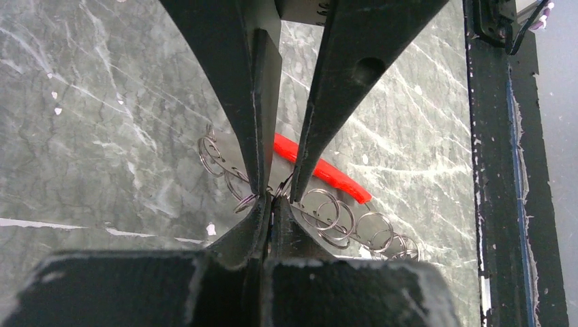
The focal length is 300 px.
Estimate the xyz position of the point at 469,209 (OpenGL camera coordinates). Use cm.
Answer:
(18.2, -4.4, -29.3)

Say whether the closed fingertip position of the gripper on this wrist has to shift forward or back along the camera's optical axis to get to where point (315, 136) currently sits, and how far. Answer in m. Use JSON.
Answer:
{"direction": "back", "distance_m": 0.049}

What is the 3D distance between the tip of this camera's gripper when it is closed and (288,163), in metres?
0.083

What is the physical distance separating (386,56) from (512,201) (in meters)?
0.336

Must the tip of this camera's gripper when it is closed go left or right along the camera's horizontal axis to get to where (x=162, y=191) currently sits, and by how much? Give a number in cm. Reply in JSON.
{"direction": "left", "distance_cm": 7.7}

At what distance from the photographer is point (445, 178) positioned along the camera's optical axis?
28.9 centimetres

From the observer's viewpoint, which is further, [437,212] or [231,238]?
[437,212]

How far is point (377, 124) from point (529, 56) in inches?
11.10

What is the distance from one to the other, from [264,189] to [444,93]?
10.63 inches

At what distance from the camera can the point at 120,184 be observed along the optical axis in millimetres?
187

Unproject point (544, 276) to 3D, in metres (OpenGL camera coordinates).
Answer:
(0.267, -0.117, -0.304)

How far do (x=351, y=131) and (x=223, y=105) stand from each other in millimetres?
183

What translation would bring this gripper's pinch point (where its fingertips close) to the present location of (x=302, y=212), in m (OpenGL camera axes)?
(0.017, -0.018, -0.072)

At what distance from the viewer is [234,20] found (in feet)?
0.221

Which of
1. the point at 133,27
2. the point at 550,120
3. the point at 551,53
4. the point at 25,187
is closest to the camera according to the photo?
the point at 25,187

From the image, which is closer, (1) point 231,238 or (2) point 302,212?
(1) point 231,238

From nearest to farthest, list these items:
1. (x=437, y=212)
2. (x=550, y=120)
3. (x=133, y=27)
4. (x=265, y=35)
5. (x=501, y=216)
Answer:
(x=265, y=35), (x=133, y=27), (x=437, y=212), (x=501, y=216), (x=550, y=120)

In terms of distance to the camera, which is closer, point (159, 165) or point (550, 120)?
point (159, 165)

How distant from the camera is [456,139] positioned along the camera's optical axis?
1.003ft

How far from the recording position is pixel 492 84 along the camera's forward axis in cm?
34.6

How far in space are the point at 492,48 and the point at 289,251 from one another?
0.416m

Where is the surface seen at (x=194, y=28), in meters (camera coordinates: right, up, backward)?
(-0.023, 0.033, -0.071)

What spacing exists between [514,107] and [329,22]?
388mm

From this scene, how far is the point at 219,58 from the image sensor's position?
0.258ft

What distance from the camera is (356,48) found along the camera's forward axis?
7.0 cm

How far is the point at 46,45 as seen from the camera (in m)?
0.188

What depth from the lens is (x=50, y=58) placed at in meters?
0.188
